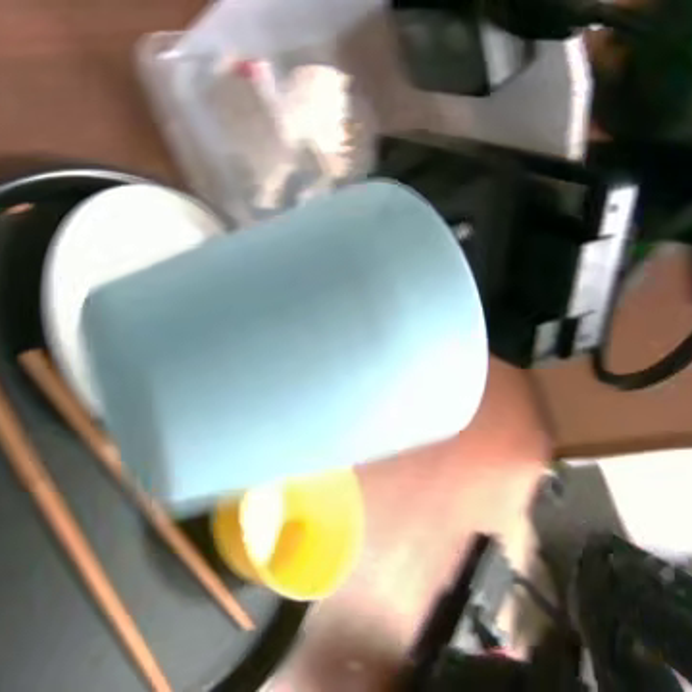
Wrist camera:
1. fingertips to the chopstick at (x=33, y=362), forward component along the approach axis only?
24.8 cm
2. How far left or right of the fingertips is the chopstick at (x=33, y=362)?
left 14.0 cm
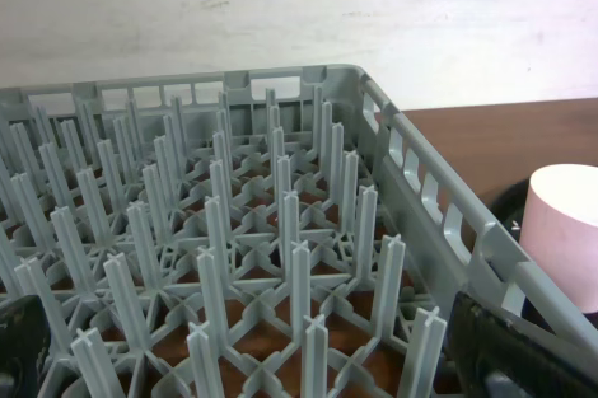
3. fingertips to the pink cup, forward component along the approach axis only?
13.2 cm
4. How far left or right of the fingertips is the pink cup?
right 20.3 cm
